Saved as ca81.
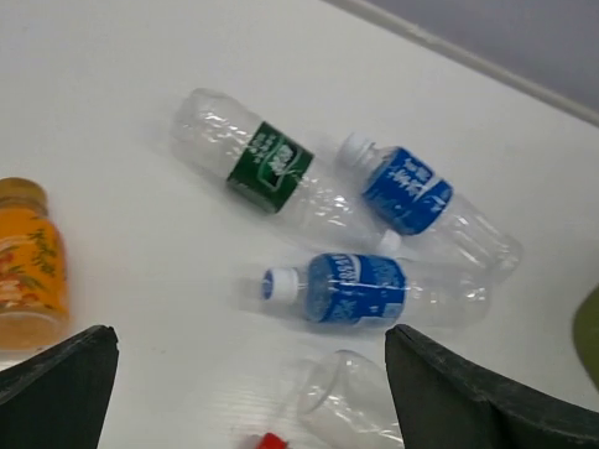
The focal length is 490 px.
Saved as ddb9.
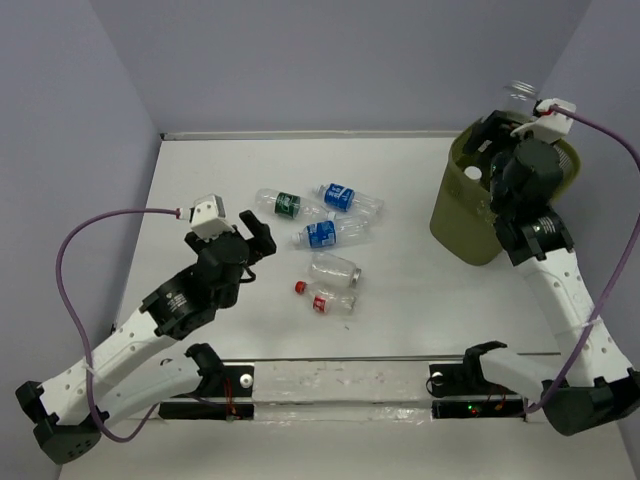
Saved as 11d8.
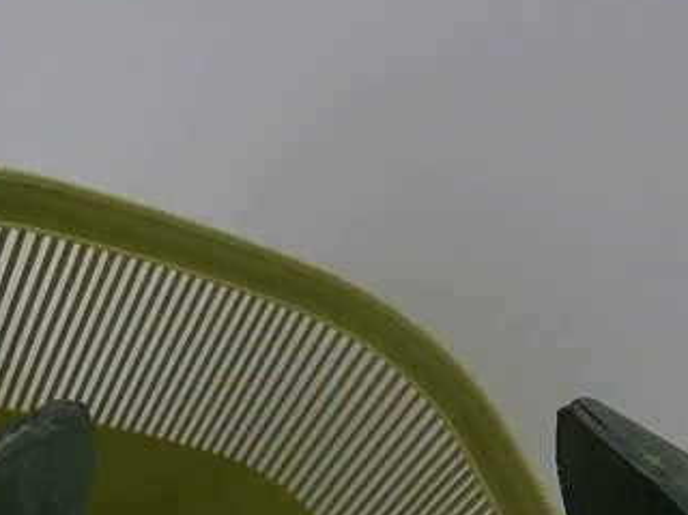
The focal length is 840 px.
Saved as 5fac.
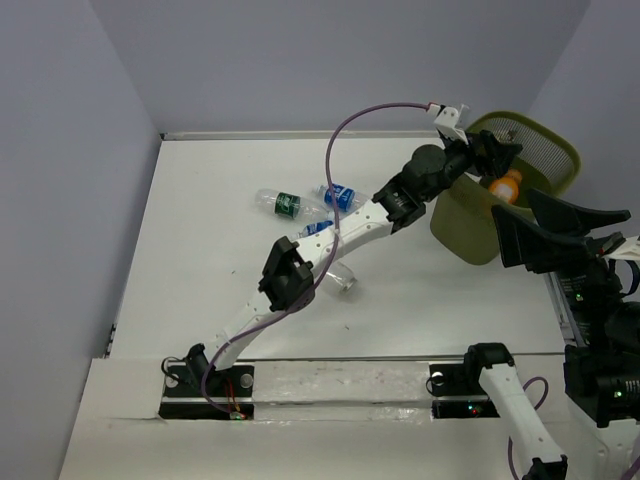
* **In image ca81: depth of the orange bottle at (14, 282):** 290 millimeters
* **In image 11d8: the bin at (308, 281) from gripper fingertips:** 188 millimeters
